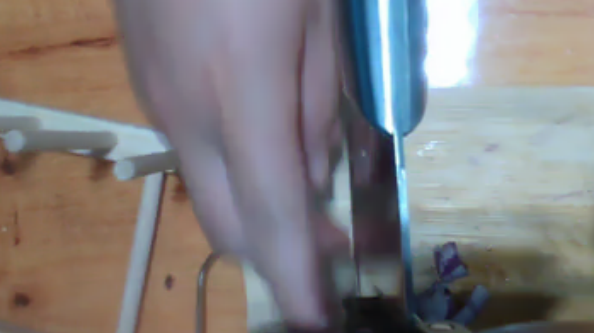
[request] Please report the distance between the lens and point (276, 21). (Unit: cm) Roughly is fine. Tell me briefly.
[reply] 20 centimetres.
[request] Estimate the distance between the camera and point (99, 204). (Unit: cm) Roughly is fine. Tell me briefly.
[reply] Maybe 41 centimetres.
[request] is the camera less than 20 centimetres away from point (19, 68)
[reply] No
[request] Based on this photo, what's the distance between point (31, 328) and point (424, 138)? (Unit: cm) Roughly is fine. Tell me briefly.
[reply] About 23 centimetres.
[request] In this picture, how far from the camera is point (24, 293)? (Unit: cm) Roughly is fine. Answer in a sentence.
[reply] It's about 41 centimetres away.
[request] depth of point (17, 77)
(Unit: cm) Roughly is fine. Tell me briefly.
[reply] Close to 41 centimetres.
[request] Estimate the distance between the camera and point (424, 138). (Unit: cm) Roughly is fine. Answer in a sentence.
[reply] It's 37 centimetres away.
